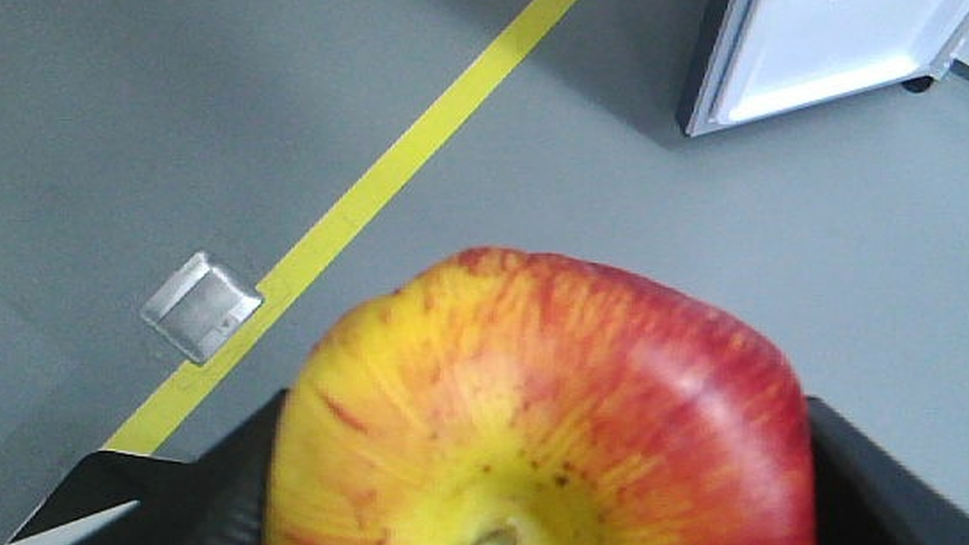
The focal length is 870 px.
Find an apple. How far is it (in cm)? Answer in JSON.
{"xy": [542, 474], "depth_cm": 9.6}
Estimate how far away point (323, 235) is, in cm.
119.2
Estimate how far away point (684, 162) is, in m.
1.25
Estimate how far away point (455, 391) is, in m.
0.10
